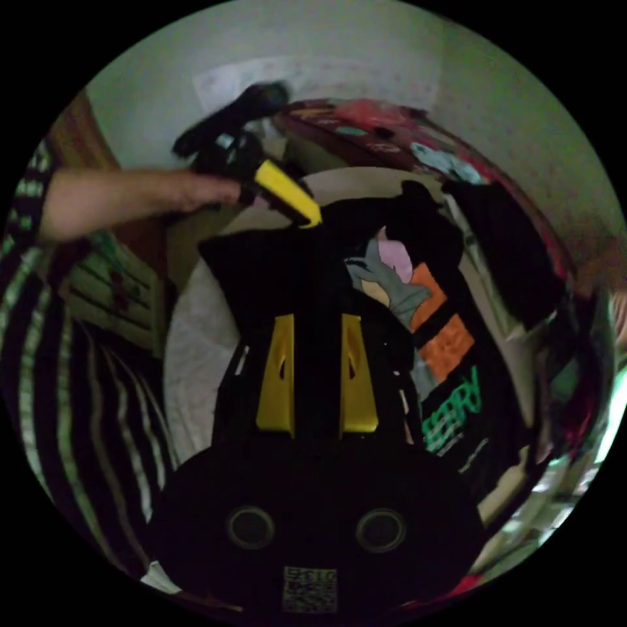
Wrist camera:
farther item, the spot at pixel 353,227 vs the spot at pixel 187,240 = The spot at pixel 187,240
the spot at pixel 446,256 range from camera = 11.8in
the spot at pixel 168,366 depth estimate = 10.3in
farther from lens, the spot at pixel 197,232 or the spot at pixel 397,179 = The spot at pixel 197,232
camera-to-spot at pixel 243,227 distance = 13.7in
